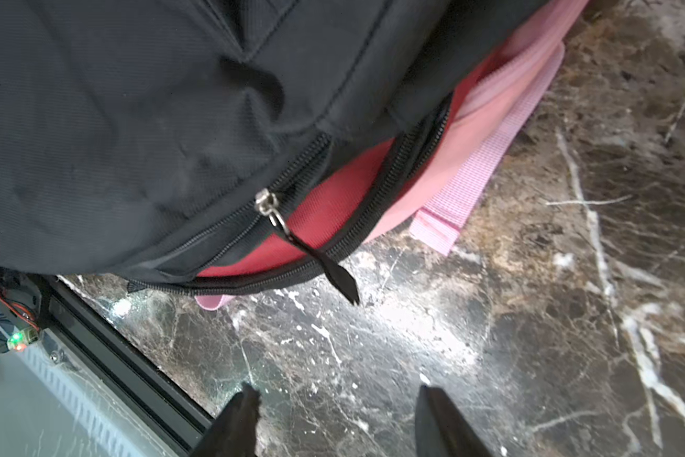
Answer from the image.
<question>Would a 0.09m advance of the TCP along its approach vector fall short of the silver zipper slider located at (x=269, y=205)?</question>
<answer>No.</answer>
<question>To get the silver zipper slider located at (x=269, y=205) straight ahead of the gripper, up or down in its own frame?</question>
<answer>Up.</answer>
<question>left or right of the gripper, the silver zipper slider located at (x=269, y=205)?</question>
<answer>Left.</answer>
